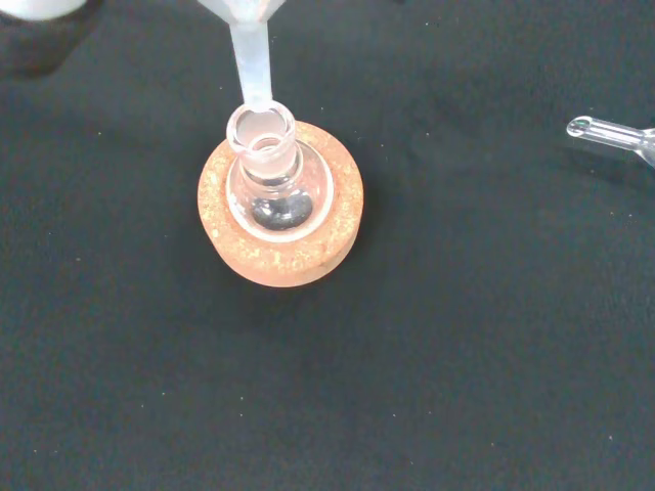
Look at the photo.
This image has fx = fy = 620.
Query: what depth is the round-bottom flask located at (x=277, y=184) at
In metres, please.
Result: Approx. 0.265 metres
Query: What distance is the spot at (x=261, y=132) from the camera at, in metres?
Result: Approx. 0.239 metres
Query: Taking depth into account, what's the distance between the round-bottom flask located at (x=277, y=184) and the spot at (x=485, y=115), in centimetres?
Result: Approx. 13.9 centimetres
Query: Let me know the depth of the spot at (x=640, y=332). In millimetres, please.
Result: Approx. 310 millimetres
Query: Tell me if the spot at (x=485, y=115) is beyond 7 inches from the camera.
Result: Yes
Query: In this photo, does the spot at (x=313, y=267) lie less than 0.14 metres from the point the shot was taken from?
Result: No
